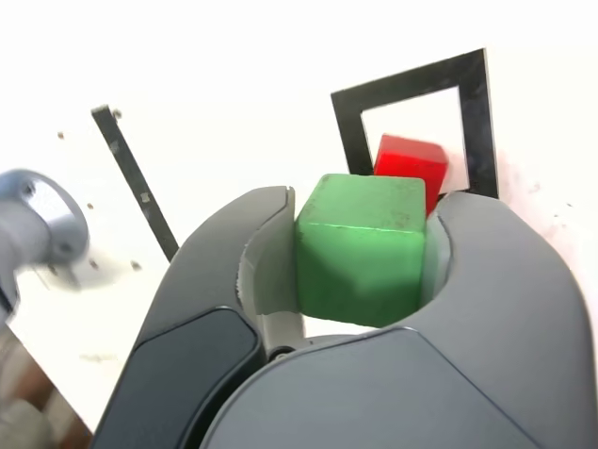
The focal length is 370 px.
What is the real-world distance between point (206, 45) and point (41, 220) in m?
0.22

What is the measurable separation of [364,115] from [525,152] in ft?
0.35

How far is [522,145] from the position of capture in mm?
239

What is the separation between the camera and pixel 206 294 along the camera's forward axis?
78mm

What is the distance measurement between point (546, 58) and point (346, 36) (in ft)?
0.39

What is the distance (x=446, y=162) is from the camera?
8.57 inches

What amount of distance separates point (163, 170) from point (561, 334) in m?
0.30

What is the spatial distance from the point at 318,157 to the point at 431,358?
0.23m

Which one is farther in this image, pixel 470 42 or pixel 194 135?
pixel 194 135

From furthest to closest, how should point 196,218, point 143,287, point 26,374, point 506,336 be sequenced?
1. point 26,374
2. point 143,287
3. point 196,218
4. point 506,336

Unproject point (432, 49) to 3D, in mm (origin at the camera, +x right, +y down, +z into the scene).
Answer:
(82, -107, 225)

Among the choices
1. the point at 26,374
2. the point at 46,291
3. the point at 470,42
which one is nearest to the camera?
the point at 470,42

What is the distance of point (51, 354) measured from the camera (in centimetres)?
47.0

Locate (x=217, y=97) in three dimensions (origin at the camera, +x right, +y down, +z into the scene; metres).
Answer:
(-0.060, -0.092, 0.268)

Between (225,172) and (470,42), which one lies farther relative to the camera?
(225,172)

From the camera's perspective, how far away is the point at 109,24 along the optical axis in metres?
0.26

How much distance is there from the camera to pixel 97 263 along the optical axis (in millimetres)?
374

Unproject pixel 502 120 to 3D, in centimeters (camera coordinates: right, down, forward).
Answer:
(13.0, -6.7, 23.5)

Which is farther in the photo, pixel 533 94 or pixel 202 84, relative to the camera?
pixel 202 84

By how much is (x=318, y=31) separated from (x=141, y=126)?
0.16 m

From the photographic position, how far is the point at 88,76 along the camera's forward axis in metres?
0.28

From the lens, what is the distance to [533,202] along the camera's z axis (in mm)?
254

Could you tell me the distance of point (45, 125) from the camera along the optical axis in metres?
0.31
